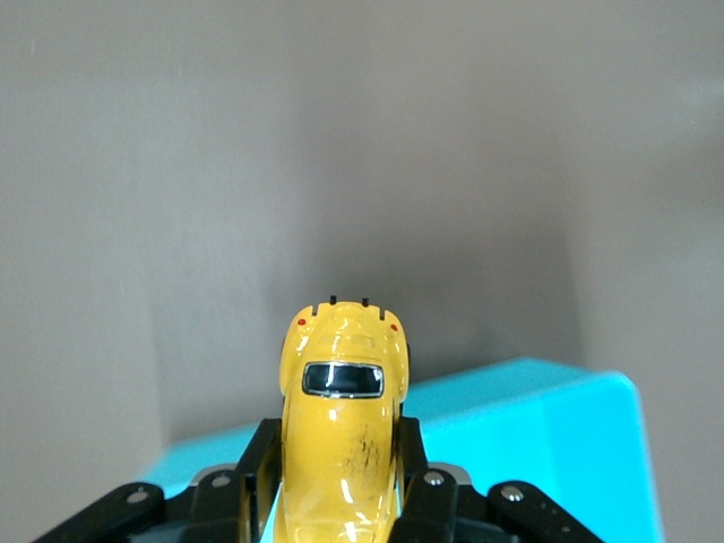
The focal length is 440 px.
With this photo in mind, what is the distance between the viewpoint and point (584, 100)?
37.0cm

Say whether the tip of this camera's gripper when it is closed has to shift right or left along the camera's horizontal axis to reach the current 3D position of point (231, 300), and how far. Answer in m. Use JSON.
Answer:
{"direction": "left", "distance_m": 0.088}

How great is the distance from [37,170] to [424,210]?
277mm

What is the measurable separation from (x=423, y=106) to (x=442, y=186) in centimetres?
6.4

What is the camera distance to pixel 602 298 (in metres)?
0.374

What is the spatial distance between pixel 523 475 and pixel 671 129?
0.328m

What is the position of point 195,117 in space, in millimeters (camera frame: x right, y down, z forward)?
(-123, -116, 316)

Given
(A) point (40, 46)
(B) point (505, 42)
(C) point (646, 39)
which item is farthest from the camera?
(C) point (646, 39)

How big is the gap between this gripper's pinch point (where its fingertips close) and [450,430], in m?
0.213

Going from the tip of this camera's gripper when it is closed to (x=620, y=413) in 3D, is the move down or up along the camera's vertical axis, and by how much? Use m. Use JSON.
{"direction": "down", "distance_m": 0.028}

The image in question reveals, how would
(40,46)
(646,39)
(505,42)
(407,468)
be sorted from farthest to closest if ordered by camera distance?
(646,39) → (505,42) → (40,46) → (407,468)

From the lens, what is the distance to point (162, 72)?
0.312 m

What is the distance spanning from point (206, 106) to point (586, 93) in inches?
12.21

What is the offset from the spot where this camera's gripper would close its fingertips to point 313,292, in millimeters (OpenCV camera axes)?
(-29, -50, 167)

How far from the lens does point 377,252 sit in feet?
1.115

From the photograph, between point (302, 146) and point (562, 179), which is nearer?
point (302, 146)

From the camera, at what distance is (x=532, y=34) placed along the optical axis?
14.22 inches

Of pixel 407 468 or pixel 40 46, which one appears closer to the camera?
pixel 407 468

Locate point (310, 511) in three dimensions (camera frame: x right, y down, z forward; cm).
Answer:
(-1.7, 7.2, 13.3)

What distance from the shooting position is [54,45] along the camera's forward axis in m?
0.300

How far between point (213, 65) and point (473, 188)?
0.715ft

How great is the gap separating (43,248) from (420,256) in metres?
0.269

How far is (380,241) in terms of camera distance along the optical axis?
0.340 metres

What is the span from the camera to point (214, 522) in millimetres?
93

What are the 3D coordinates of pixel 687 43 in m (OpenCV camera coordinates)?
(0.286, -0.207, 0.387)

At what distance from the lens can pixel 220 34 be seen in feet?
1.045

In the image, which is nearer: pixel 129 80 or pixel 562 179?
pixel 129 80
